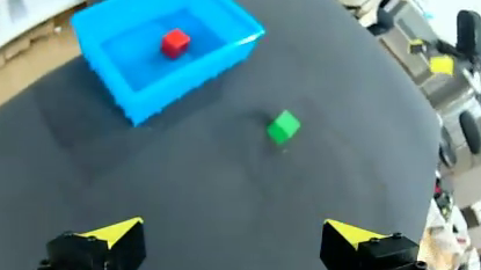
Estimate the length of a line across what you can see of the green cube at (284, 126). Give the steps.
Real span ~ 4.5 cm
Edge pixels: (272, 139), (294, 117)
Apparent span = sqrt((294 - 272)**2 + (139 - 117)**2) = 31 px
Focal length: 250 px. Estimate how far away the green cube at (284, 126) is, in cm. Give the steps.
Distance = focal length * real span / apparent span = 250 * 4.5 / 31 = 36.3 cm
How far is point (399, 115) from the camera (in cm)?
51.7
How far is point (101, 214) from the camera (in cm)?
22.9
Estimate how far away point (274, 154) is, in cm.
33.8
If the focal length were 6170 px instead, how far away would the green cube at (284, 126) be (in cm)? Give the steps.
Distance = focal length * real span / apparent span = 6170 * 4.5 / 31 = 895.6 cm
